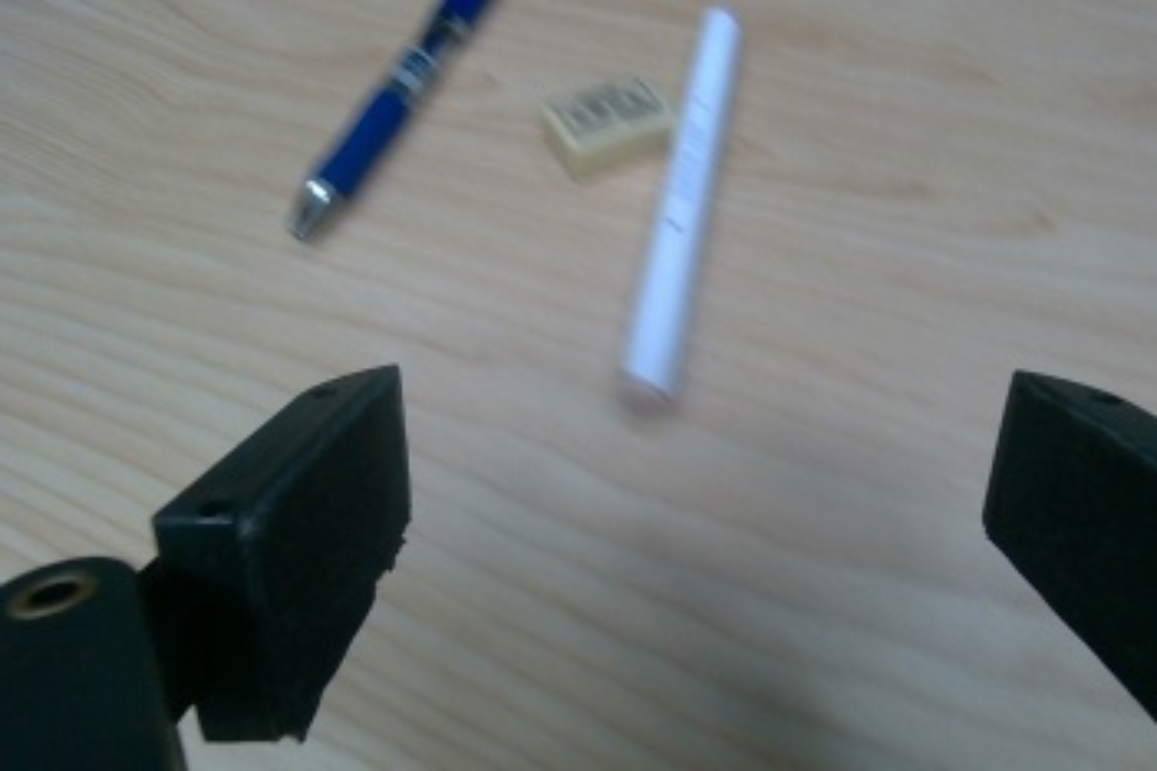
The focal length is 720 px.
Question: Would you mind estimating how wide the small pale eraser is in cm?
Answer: 3.4

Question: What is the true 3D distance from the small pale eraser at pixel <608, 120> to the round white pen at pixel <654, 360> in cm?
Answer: 8.0

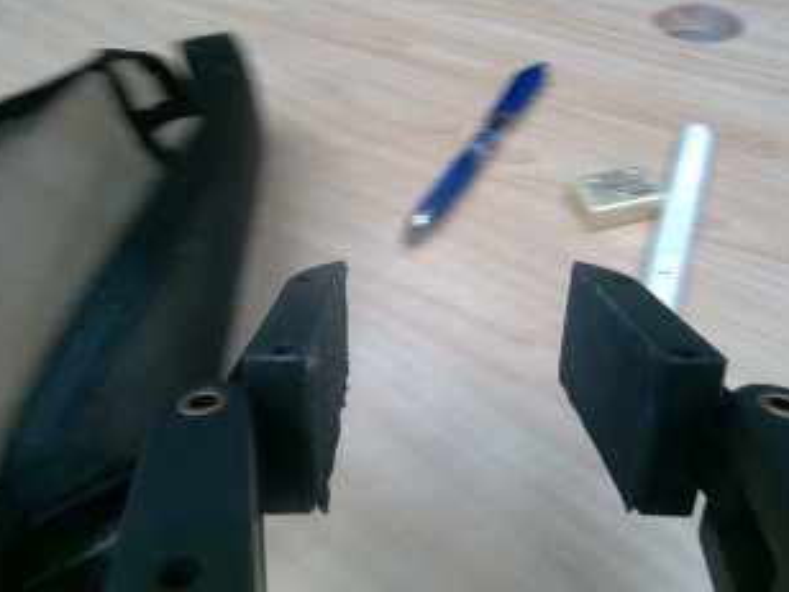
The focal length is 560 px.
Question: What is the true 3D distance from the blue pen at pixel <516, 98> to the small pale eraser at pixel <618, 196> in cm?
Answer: 8.5

